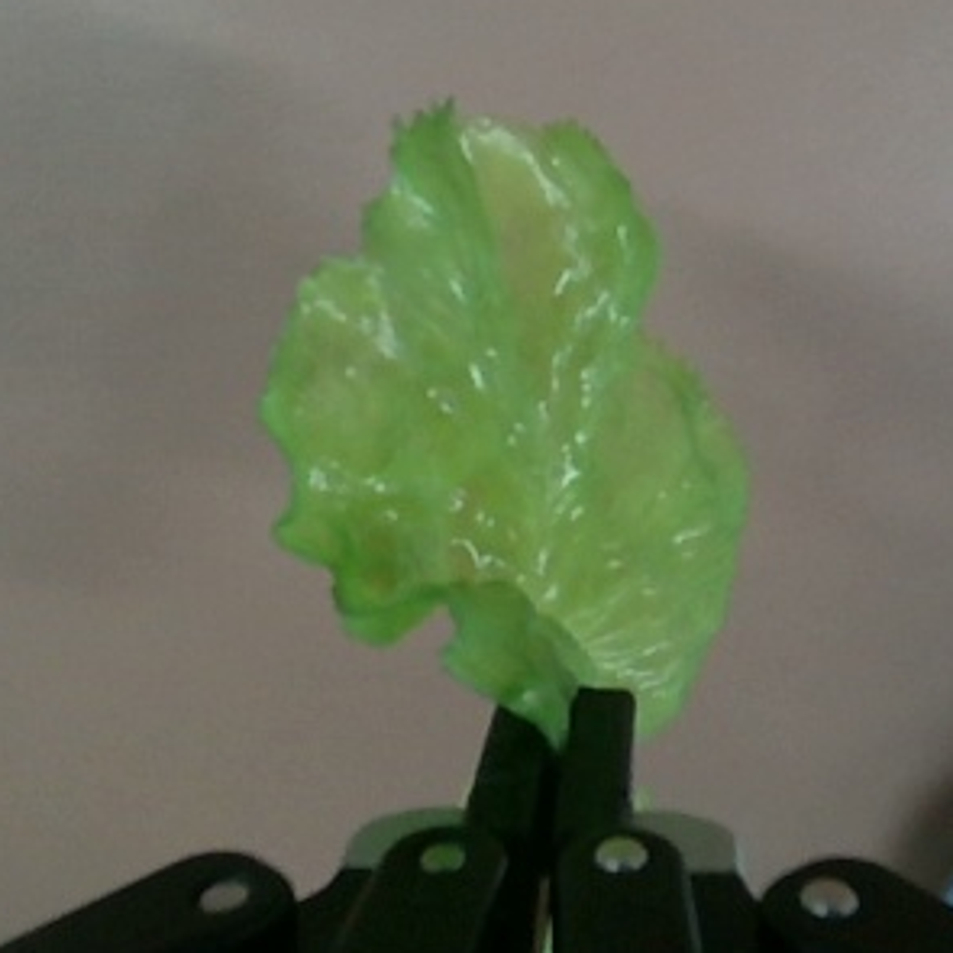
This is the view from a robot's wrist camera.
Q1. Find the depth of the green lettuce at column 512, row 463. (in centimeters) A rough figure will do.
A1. 17 cm.

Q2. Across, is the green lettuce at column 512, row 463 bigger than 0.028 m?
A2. Yes.

